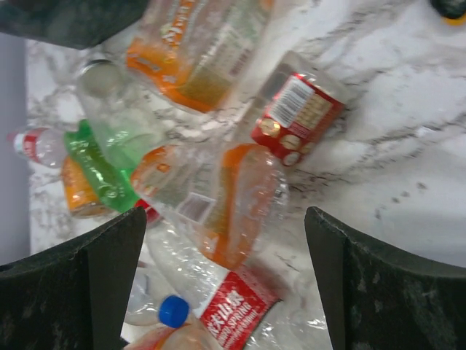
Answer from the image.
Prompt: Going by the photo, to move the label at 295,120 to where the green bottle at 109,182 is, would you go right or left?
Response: left

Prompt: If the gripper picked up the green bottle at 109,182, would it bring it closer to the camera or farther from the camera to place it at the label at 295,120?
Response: closer

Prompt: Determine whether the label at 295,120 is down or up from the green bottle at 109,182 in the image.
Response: up

